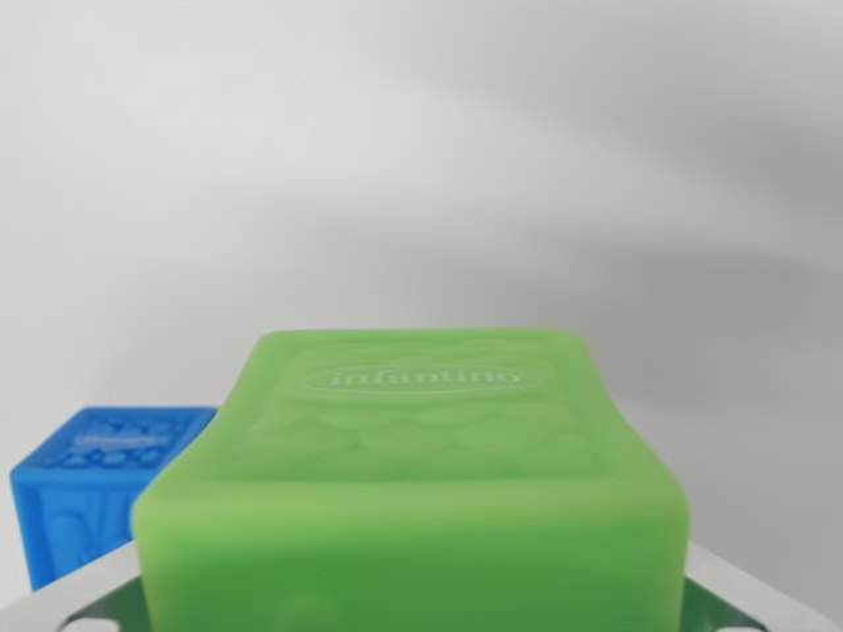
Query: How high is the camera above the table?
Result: Roughly 24.9 centimetres
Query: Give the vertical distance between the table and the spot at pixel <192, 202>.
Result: Roughly 0.0 centimetres
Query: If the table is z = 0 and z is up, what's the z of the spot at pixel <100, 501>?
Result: Roughly 4.8 centimetres
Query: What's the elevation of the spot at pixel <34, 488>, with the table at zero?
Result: Roughly 5.0 centimetres
